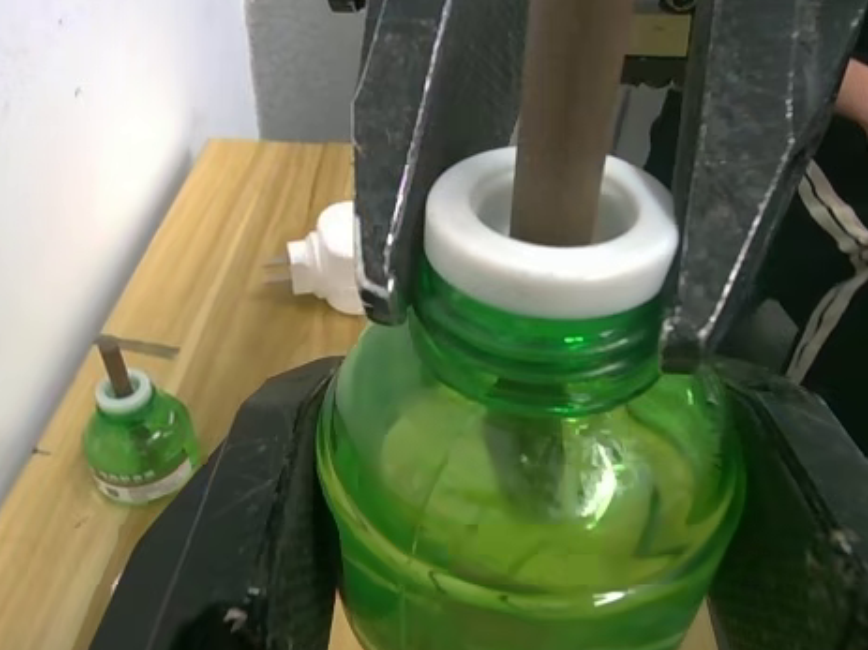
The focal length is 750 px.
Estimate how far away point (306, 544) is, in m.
0.069
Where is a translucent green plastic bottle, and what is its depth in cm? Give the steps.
Position in the image: (533, 491)
Edge pixels: (321, 475), (729, 537)
Apparent span = √((729 - 321)² + (537 - 475)²) = 413 px
Physical span ≈ 3.9 cm
Depth = focal length × physical span / apparent span = 750 × 3.9 / 413 = 7.1 cm
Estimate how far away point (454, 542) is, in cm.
6.6
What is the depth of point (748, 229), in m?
0.064
